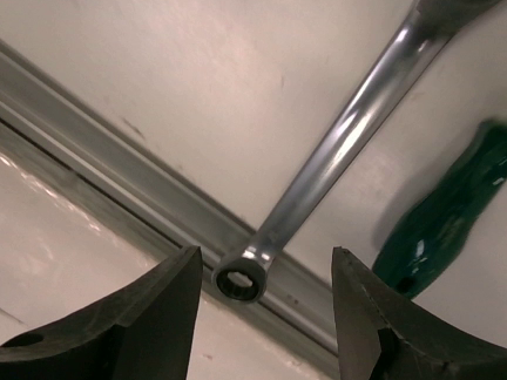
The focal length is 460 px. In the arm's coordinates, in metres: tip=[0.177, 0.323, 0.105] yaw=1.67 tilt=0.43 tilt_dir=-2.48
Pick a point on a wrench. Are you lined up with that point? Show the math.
Wrench: at (445, 4)
Going straight down, the gripper lands at: (315, 153)
Error right in the image ≈ 0.050 m
Error up in the image ≈ 0.068 m
Image right, in the arm's axes = (cos(yaw), sin(yaw)) = (cos(1.67), sin(1.67)) = (-0.099, 0.995)
Image up, in the arm's axes = (-sin(yaw), cos(yaw)) = (-0.995, -0.099)
Move = error right × image right + error up × image up = 0.050 × (-0.099, 0.995) + 0.068 × (-0.995, -0.099) = (-0.073, 0.043) m
Target = tip + move = (0.177, 0.323) + (-0.073, 0.043) = (0.104, 0.366) m
Distance to move = √((-0.073)² + 0.043²) = 0.085 m
Lined up (within 0.02 m)? 0.085 ≥ 0.02, so no
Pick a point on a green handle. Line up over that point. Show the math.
Green handle: at (427, 238)
Going straight down, the gripper lands at: (315, 153)
Error right in the image ≈ 0.056 m
Error up in the image ≈ -0.029 m
Image right, in the arm's axes = (cos(yaw), sin(yaw)) = (cos(1.67), sin(1.67)) = (-0.099, 0.995)
Image up, in the arm's axes = (-sin(yaw), cos(yaw)) = (-0.995, -0.099)
Move = error right × image right + error up × image up = 0.056 × (-0.099, 0.995) + (-0.029) × (-0.995, -0.099) = (0.023, 0.059) m
Target = tip + move = (0.177, 0.323) + (0.023, 0.059) = (0.200, 0.382) m
Distance to move = √(0.023² + 0.059²) = 0.063 m
Already lined up (within 0.02 m)? 0.063 ≥ 0.02, so no
